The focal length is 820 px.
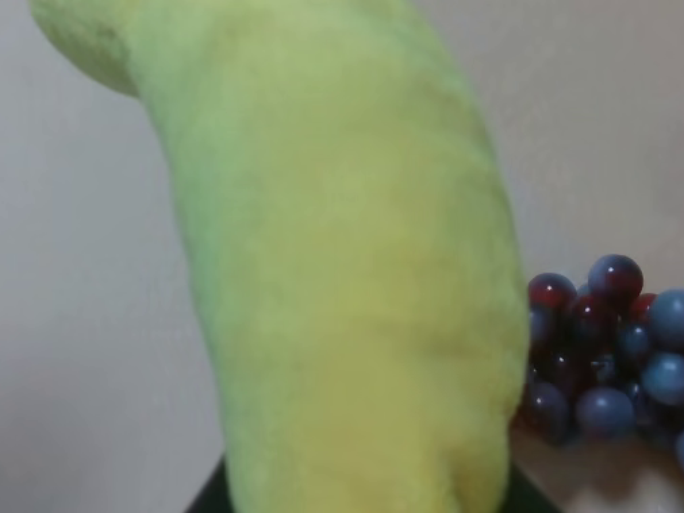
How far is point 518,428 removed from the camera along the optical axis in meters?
0.295

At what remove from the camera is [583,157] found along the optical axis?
1.139 ft

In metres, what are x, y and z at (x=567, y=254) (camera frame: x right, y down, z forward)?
(0.089, -0.001, 0.329)

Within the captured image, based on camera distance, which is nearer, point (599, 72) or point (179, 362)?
point (179, 362)

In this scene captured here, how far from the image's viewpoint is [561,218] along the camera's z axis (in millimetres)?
337

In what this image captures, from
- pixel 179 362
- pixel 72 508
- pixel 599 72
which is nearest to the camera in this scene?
pixel 72 508

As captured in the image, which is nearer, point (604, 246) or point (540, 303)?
point (540, 303)

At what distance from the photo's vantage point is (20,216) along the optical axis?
0.359m

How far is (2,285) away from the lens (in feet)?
1.136

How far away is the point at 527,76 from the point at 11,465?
26.7 centimetres

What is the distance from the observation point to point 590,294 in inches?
11.45

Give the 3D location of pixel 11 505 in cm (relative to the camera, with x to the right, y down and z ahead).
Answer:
(-3.5, 2.6, 8.7)

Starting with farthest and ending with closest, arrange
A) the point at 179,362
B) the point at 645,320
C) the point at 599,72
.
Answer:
the point at 599,72, the point at 179,362, the point at 645,320

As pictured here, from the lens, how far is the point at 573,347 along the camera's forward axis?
11.14 inches

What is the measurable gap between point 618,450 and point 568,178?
242mm

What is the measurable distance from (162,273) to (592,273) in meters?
0.170

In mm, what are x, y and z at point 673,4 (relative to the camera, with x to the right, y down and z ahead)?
(148, -113, 375)

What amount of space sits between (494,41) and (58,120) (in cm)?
20.3

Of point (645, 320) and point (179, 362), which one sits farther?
point (179, 362)

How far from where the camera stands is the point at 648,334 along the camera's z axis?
0.266 m

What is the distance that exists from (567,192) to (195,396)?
0.171m

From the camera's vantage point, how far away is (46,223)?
0.356m

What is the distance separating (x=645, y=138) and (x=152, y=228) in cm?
21.1
